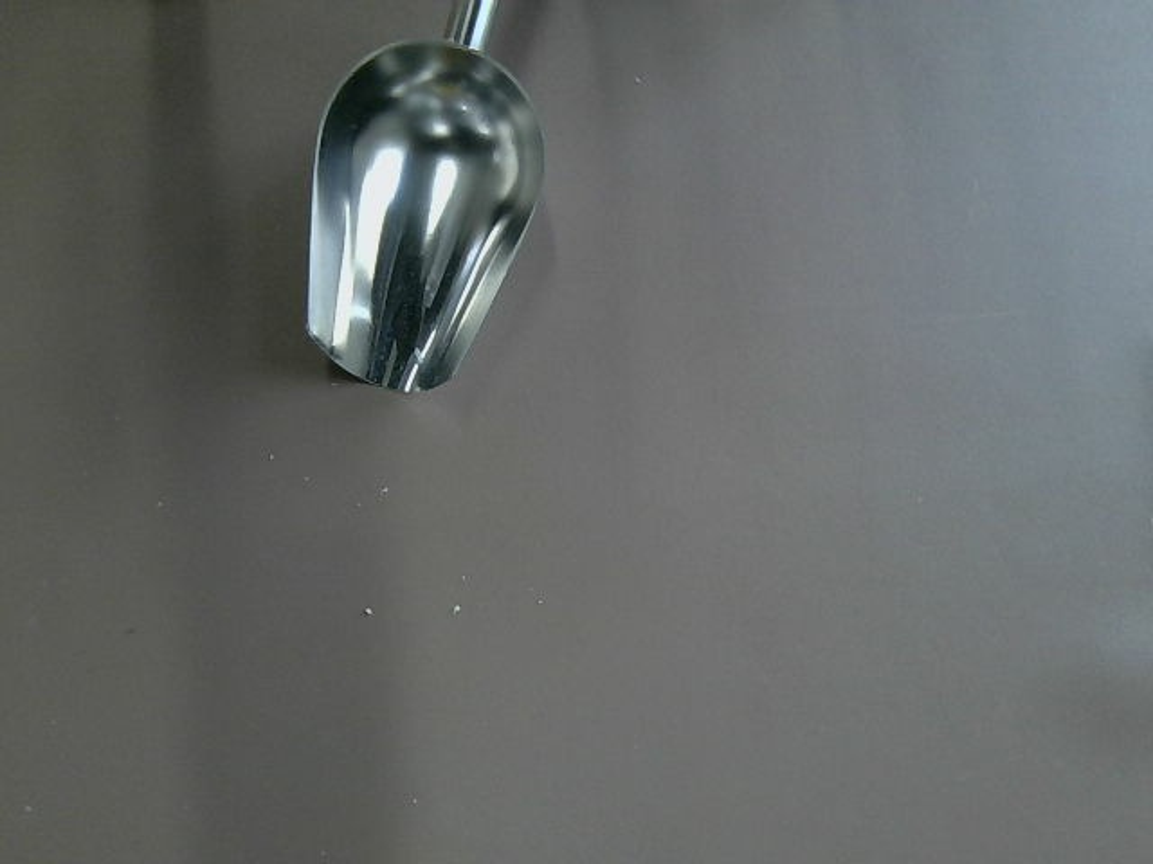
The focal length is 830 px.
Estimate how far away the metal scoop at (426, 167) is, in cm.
35.0
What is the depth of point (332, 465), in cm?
38.1
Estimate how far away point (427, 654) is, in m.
0.378
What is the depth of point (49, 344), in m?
0.378
